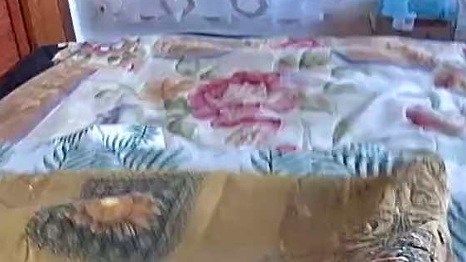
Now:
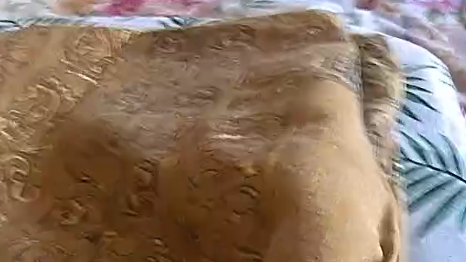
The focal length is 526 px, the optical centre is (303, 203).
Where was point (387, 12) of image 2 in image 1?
[465, 90]
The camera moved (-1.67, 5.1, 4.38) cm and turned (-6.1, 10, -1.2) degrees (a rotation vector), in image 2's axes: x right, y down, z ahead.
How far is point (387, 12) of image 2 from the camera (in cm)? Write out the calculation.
In image 1: (465, 90)
Lens distortion: too large to triangulate
Depth by eye ≈ 109.8 cm
